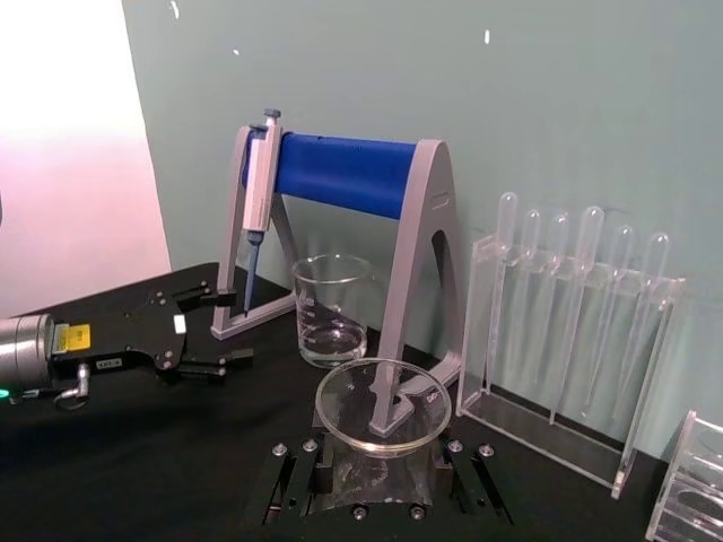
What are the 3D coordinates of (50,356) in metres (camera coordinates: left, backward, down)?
(0.230, -0.329, 0.063)

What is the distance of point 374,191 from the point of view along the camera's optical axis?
1.382 feet

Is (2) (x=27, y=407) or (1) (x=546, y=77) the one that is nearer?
(1) (x=546, y=77)

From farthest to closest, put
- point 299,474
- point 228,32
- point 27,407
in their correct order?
point 228,32, point 27,407, point 299,474

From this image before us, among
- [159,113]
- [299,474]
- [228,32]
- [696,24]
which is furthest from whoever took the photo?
[159,113]

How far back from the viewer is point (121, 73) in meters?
0.925

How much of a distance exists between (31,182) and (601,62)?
3.220 ft

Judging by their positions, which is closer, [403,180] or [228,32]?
[403,180]

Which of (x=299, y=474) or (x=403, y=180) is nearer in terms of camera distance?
(x=299, y=474)

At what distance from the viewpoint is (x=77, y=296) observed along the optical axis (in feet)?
3.225

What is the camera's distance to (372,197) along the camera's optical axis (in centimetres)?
42.3

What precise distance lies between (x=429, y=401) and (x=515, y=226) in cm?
26.6

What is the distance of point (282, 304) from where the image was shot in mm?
674

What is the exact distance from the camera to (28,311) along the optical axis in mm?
922

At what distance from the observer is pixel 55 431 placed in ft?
1.433

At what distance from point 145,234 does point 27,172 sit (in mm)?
262

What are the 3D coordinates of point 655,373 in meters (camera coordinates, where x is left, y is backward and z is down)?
(-0.244, -0.362, 0.084)

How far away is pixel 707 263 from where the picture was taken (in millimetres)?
335

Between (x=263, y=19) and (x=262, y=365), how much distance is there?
47.4 cm

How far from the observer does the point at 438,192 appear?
39.1 centimetres

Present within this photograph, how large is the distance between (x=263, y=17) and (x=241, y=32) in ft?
0.198

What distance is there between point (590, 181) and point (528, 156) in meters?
0.060

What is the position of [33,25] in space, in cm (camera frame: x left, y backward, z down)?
(59.2, -80.4, -44.8)
